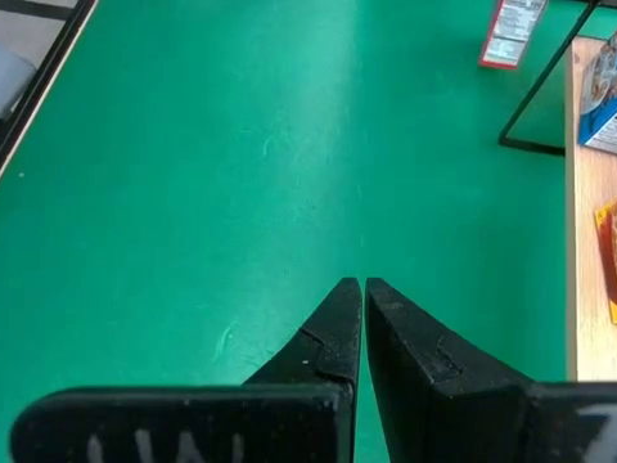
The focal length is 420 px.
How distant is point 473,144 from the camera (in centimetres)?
45.3

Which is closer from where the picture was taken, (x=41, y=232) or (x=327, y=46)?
(x=41, y=232)

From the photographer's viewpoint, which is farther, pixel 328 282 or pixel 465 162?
pixel 465 162

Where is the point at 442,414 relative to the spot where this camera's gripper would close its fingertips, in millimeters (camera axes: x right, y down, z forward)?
(1, 6, -55)

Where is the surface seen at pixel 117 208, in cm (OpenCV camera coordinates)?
(-19.1, -2.3, 43.1)

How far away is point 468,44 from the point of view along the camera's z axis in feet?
1.669

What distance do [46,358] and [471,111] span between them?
0.493m

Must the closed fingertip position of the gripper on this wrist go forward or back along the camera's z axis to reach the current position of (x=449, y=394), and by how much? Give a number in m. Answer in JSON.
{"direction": "back", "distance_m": 0.055}

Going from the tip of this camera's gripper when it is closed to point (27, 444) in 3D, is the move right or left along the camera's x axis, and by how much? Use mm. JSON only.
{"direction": "left", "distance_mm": 41}

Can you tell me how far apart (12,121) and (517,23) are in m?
0.546

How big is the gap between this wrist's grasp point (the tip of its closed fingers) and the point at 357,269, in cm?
29.5

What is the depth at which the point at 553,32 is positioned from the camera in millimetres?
515

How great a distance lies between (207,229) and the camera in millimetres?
420

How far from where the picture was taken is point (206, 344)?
0.379 m

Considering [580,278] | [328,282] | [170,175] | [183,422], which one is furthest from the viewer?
[170,175]

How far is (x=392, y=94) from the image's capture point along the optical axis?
0.480 metres

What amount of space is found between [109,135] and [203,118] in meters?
0.102

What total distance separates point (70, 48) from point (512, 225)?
54.8cm

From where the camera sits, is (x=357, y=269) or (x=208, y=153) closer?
(x=357, y=269)

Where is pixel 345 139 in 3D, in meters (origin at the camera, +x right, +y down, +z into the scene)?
(0.040, -0.101, 0.458)

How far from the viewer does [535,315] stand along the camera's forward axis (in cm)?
38.2

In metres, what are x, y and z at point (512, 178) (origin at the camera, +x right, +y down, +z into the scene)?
(0.219, -0.057, 0.437)

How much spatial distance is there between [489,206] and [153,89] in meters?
0.395

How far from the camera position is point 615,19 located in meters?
0.517

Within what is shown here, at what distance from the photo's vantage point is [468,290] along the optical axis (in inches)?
15.44

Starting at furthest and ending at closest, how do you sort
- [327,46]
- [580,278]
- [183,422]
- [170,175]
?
[327,46]
[170,175]
[580,278]
[183,422]
